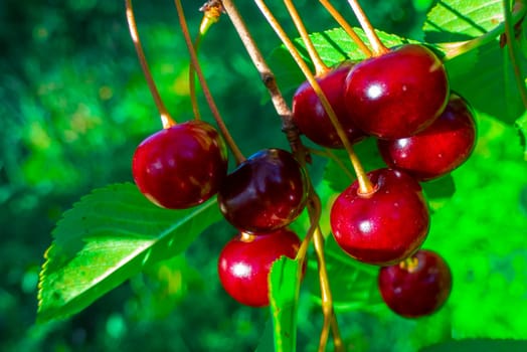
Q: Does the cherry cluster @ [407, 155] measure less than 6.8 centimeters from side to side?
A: yes
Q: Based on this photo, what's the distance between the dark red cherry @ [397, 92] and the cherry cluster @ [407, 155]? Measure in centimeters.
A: 2.2 centimeters
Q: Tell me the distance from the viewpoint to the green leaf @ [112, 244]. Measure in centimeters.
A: 26.1 centimeters
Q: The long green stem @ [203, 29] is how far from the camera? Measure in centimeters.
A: 26.2 centimeters
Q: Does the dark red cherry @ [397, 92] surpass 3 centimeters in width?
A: no
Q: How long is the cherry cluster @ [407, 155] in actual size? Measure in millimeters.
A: 52 millimeters
